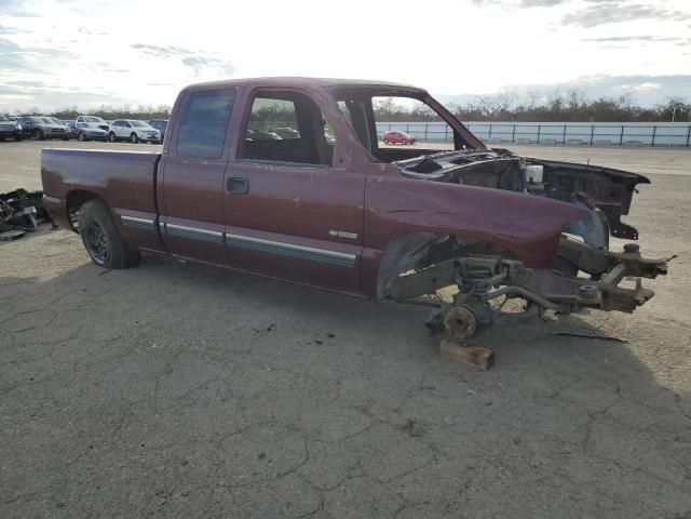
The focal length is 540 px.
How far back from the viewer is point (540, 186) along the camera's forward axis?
449 centimetres

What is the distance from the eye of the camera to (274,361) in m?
3.70

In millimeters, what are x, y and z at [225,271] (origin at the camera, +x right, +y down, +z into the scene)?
(-1282, 132, 5711)

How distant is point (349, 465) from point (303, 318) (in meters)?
1.91

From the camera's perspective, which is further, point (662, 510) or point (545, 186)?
point (545, 186)

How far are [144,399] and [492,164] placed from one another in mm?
3052

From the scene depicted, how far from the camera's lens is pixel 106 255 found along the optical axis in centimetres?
578

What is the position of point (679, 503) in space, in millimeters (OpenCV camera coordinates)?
(1457, 1061, 2338)

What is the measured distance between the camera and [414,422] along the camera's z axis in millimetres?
2975

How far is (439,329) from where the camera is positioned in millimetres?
3869

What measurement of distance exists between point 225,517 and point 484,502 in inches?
44.5

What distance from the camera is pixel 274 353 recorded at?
3.83 metres

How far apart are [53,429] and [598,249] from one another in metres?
3.78

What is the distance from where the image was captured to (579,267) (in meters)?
4.14

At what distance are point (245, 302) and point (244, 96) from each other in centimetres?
176

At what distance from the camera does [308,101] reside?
4719mm

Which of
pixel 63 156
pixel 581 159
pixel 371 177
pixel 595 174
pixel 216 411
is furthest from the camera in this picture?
pixel 581 159

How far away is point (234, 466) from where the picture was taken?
8.59 ft

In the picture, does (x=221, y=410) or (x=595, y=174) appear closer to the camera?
(x=221, y=410)

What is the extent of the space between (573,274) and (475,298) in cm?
120

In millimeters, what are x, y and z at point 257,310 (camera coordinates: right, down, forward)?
(-753, 439, 4590)

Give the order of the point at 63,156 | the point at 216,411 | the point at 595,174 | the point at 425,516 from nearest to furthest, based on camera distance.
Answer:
the point at 425,516 → the point at 216,411 → the point at 595,174 → the point at 63,156

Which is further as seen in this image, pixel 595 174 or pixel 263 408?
pixel 595 174
